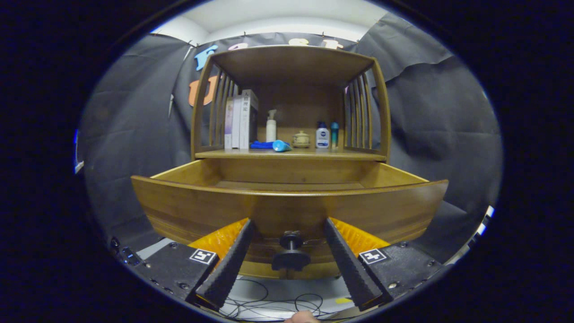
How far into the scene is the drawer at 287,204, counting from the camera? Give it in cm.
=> 13.3
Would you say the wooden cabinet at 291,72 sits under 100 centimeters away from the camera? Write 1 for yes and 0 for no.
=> 1
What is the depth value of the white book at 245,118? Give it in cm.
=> 51.3
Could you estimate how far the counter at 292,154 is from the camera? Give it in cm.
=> 35.2
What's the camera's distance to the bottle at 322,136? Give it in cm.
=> 64.0
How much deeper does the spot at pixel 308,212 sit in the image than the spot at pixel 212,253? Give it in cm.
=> 7.2
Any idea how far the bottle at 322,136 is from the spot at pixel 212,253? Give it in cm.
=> 64.2
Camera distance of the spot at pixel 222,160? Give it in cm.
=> 43.5
